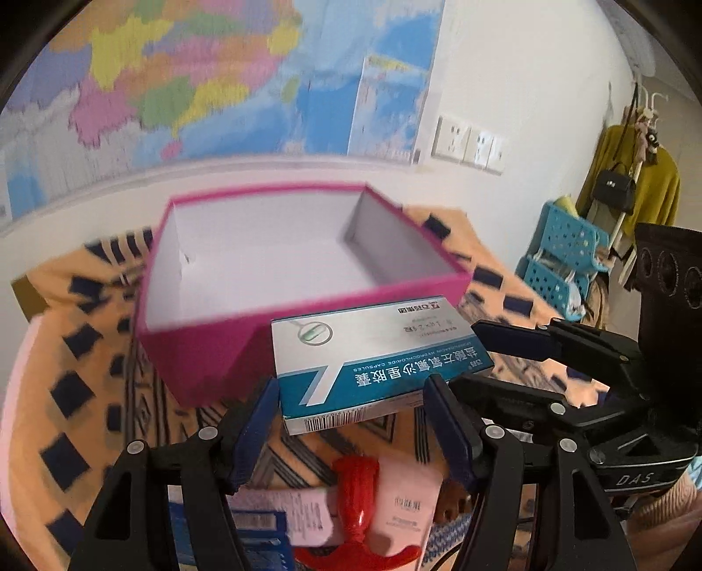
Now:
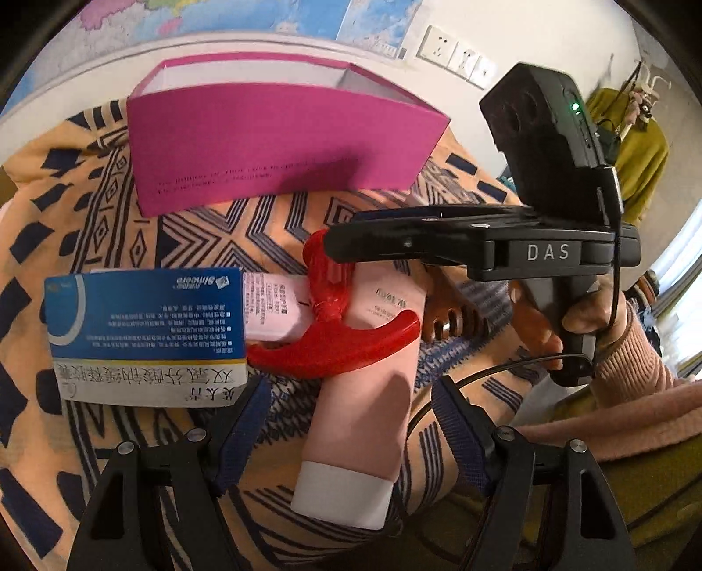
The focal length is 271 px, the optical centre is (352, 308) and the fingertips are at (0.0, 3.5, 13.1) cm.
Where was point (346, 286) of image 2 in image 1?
[369, 502]
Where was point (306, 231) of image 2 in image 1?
[336, 433]
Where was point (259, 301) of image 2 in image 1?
[300, 522]
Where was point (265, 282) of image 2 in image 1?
[303, 502]
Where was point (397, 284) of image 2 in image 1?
[414, 486]
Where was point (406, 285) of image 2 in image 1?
[423, 483]
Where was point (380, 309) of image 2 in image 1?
[397, 519]
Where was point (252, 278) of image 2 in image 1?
[292, 500]
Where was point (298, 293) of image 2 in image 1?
[330, 507]
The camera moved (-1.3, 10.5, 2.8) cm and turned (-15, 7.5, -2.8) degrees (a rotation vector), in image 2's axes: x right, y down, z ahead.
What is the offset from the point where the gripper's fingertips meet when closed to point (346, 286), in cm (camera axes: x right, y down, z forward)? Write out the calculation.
Same point in image 1: (369, 502)
Lens distortion: too large to triangulate
Estimated depth ~ 15.2 cm
Right of the camera = (x - centre x) * depth / focal length = (346 - 352) * 15.2 / 271 = -0.3 cm
Down from the camera = (y - centre y) * depth / focal length = (286 - 308) * 15.2 / 271 = -1.2 cm
Offset = (right, down, depth) - fingertips = (-0.3, -1.2, 15.2) - (0.0, 3.5, 13.1) = (-0.3, -4.7, 2.1) cm
Would closing now pinch that exact spot? no
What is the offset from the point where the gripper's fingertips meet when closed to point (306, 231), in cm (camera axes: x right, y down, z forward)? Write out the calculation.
Same point in image 1: (336, 433)
Lens distortion: too large to triangulate
Estimated depth ~ 20.4 cm
Right of the camera ~ -3.5 cm
Down from the camera ~ -6.0 cm
Offset = (right, down, depth) - fingertips = (-3.5, -6.0, 20.4) - (0.0, 3.5, 13.1) = (-3.5, -9.5, 7.3) cm
Would closing now pinch that exact spot? no
